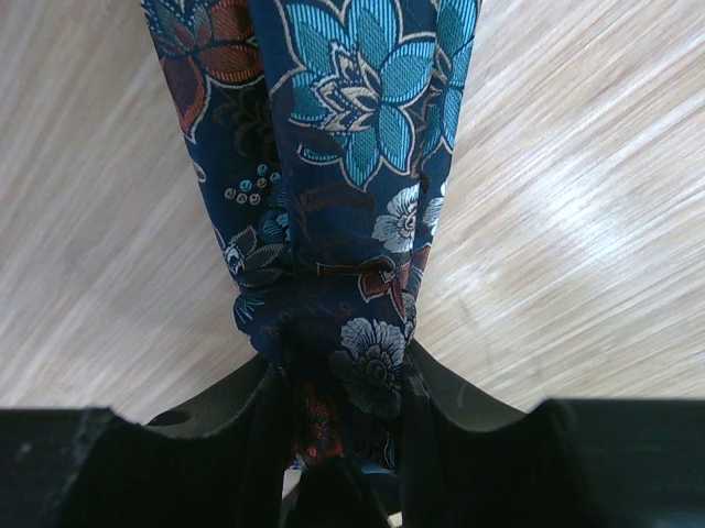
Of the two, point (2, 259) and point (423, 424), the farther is point (2, 259).
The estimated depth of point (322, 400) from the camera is 113 mm.
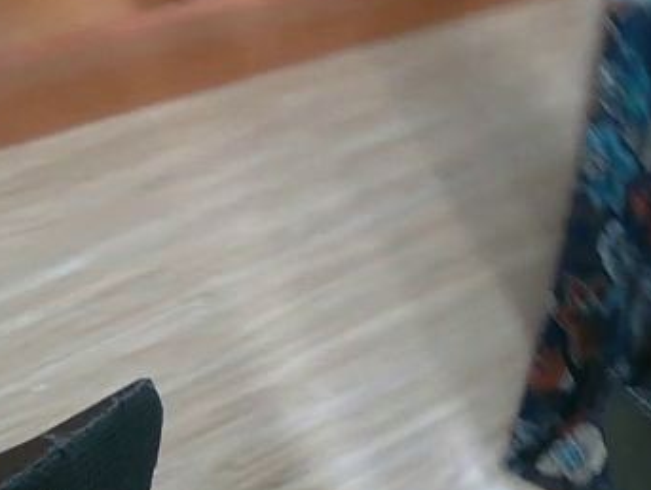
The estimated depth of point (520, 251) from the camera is 295 mm.
